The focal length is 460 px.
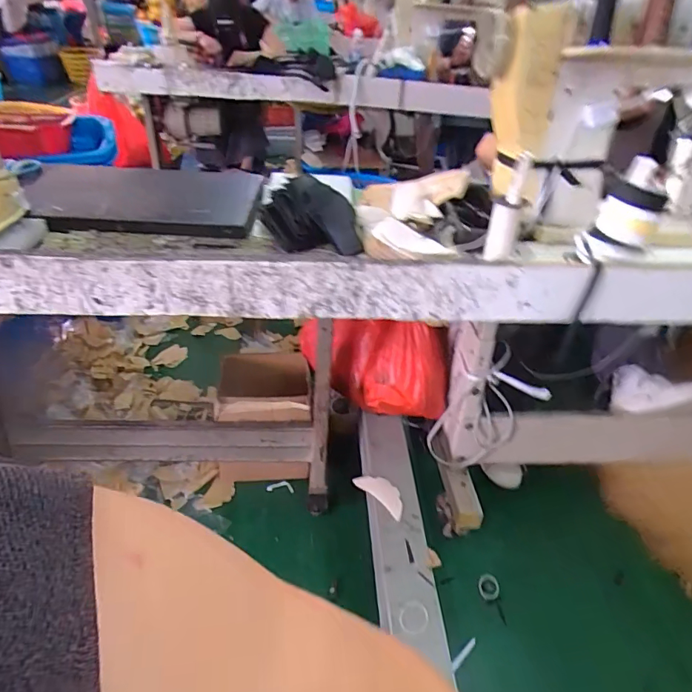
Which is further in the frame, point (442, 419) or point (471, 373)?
point (442, 419)

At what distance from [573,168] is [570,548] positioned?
1015 mm

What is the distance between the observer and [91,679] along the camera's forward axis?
0.10m

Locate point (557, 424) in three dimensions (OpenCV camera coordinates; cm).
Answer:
(55.1, 20.3, 119.5)

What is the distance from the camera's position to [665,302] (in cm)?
79.7

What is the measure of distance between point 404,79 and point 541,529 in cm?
189.2

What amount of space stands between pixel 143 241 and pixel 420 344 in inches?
26.61

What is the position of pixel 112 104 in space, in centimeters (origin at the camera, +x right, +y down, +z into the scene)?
(-115.7, -120.1, 227.9)

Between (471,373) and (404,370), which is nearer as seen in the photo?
(471,373)

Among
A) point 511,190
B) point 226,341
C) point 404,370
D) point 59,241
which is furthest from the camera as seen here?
point 226,341

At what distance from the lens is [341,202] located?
0.93 meters

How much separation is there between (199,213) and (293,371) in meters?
0.55

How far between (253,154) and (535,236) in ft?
5.65

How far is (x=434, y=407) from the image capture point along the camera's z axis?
3.923 feet

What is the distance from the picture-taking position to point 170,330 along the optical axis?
71.39 inches

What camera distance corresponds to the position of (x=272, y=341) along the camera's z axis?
1824mm

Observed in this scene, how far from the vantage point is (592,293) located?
786 millimetres

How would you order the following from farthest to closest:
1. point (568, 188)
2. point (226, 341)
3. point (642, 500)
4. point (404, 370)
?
point (226, 341) → point (642, 500) → point (404, 370) → point (568, 188)

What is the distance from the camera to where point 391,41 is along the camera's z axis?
2.19 metres

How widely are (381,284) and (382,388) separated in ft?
1.57

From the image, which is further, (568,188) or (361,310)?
(568,188)

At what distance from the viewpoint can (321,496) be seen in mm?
1268

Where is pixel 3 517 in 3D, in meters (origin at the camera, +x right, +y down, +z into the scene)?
(-0.085, 0.043, 0.114)
